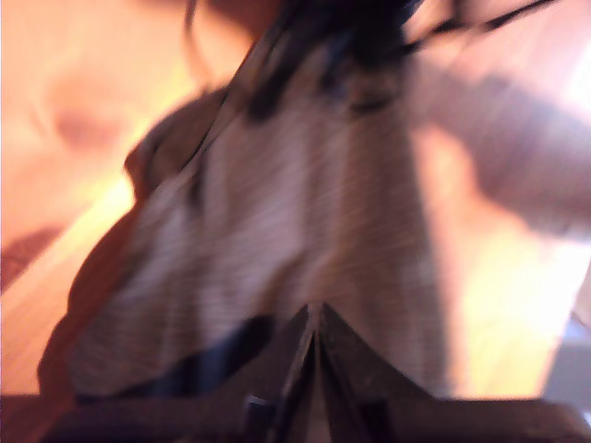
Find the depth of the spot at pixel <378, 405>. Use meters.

0.062 meters

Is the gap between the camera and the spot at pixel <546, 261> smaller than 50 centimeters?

yes

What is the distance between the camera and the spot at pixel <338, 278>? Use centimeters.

21.9 centimeters

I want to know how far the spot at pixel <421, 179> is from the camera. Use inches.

10.2 inches

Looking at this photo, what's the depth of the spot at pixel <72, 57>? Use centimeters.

18.1 centimeters

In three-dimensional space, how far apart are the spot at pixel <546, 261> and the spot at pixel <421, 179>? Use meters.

0.125 meters

